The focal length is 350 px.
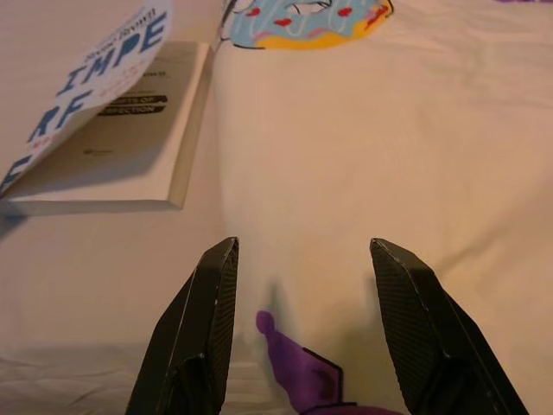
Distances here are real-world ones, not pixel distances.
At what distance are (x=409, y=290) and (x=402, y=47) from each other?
0.220m

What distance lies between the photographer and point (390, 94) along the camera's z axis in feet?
0.707

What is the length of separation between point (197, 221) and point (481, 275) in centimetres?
15.9

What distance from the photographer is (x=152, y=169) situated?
0.827 feet

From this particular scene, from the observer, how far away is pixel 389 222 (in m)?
0.165

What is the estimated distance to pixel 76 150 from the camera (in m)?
0.273

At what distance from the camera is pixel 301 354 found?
0.154m

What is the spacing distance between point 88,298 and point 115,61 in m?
0.204

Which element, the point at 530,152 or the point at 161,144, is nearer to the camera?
the point at 530,152

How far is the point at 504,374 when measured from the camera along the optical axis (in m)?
0.065

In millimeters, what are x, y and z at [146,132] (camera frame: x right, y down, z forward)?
(-102, -57, 274)

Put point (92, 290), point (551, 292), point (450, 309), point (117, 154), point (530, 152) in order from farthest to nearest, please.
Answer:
1. point (117, 154)
2. point (92, 290)
3. point (530, 152)
4. point (551, 292)
5. point (450, 309)

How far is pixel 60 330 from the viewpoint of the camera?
0.695ft

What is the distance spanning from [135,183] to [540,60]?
27.3cm

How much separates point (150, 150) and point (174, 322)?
0.212 metres

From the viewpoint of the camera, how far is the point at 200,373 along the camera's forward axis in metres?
0.068

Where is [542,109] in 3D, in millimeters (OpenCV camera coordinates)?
(142, -51, 186)

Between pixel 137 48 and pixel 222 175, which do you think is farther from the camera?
pixel 137 48

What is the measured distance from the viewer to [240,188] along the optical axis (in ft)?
0.647

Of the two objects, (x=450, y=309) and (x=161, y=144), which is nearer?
(x=450, y=309)

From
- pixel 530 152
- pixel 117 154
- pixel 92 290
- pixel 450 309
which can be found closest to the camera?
pixel 450 309

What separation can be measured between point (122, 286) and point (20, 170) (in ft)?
0.400

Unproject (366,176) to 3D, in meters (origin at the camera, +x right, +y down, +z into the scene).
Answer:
(0.047, -0.015, 0.181)
